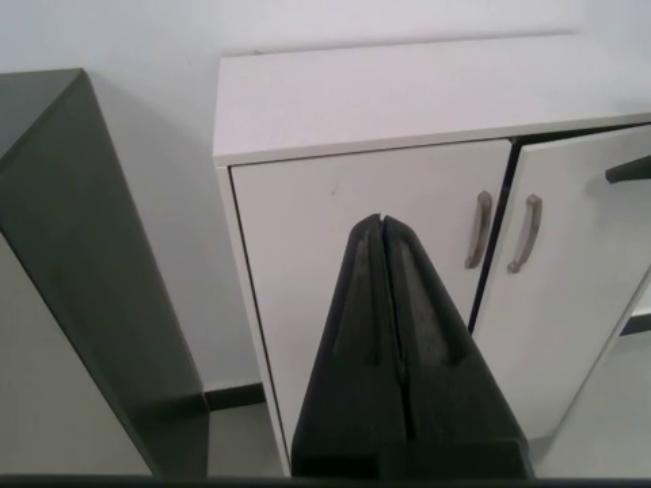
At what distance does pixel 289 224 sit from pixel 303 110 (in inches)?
4.15

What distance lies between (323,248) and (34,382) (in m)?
0.332

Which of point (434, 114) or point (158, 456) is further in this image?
point (158, 456)

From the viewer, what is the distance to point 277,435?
61.0 centimetres

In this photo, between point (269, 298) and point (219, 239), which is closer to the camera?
point (269, 298)

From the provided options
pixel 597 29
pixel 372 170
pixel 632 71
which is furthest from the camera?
pixel 597 29

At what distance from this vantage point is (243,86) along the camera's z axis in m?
0.465

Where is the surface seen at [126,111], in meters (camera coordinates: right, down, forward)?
(-0.255, -0.169, 0.587)

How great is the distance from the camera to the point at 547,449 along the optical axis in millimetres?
843

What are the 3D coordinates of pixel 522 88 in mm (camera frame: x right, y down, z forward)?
(197, -155, 442)

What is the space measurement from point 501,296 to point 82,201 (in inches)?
18.82

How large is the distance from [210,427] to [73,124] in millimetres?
718

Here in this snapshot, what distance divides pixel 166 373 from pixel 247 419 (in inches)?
13.19

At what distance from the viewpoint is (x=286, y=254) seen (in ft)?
1.322

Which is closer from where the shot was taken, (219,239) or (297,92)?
(297,92)

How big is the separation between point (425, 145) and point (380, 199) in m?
0.058

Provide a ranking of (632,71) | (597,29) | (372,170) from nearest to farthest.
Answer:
(372,170) < (632,71) < (597,29)

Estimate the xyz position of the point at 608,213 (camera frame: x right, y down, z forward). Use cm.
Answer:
(29.2, -3.2, 45.3)

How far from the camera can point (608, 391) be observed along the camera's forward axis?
1003mm

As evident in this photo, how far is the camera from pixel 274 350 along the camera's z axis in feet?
1.592

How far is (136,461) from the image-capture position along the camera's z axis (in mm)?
598

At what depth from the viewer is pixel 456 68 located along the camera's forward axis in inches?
19.71

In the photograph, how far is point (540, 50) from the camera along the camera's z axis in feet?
1.812
